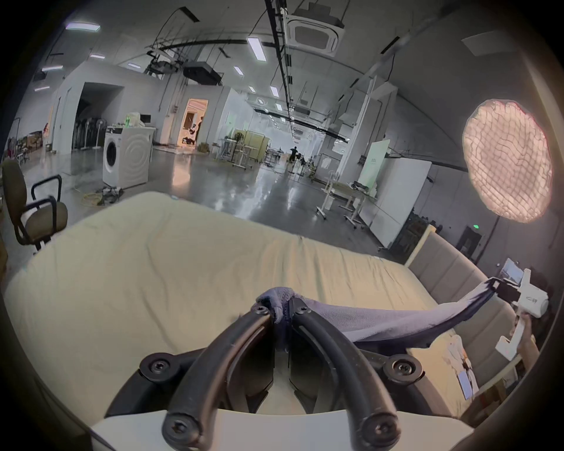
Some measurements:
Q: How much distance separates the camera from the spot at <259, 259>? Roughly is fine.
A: Approximately 26 inches.
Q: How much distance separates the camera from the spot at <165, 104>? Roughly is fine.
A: Approximately 171 inches.
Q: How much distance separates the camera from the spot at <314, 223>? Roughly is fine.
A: Approximately 108 inches.
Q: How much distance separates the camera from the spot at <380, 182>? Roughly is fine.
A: Approximately 137 inches.
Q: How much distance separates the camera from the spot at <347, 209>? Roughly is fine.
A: Approximately 179 inches.
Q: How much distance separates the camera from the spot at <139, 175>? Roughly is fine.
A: Approximately 68 inches.
